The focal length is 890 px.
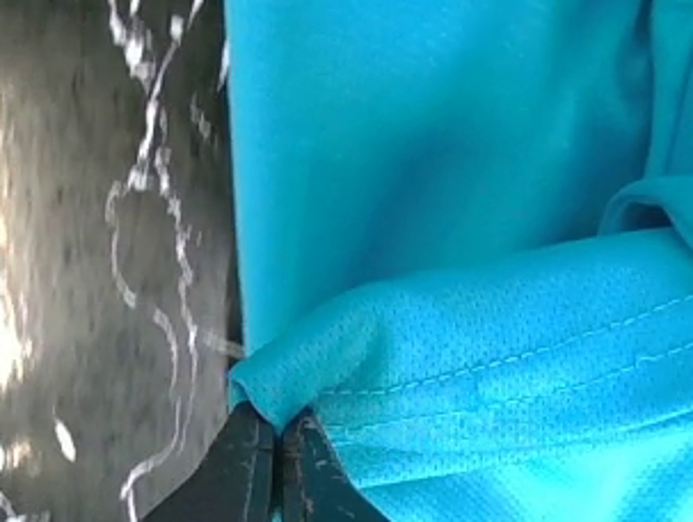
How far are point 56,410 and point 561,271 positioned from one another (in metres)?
0.131

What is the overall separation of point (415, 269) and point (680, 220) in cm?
5.9

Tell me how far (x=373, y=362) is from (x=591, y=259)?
0.040 m

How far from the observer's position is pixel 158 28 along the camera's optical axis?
191 millimetres

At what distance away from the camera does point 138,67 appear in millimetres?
193

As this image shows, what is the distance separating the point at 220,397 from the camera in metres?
0.220

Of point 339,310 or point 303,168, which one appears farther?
point 303,168

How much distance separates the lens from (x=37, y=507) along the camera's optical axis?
0.224m

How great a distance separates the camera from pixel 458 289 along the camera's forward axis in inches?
5.72

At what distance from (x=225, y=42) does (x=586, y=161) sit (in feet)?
0.266

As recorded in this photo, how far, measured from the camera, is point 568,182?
19.4 centimetres

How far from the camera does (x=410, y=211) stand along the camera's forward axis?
192mm

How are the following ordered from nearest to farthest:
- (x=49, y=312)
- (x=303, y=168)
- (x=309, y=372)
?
1. (x=309, y=372)
2. (x=303, y=168)
3. (x=49, y=312)

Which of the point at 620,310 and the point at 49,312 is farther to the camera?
the point at 49,312

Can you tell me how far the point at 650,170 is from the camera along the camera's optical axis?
0.635 ft

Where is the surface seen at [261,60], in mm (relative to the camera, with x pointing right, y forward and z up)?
(-17, 182, 40)

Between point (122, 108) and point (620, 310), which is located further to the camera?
point (122, 108)

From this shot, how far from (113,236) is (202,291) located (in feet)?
0.080

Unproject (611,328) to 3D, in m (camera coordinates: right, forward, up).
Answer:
(0.043, 0.148, -0.011)

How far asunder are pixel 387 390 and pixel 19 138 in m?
0.105

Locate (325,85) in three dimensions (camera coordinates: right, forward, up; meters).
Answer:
(-0.004, 0.184, 0.035)

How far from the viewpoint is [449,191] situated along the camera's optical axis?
19.2cm

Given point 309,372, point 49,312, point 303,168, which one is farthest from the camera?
point 49,312
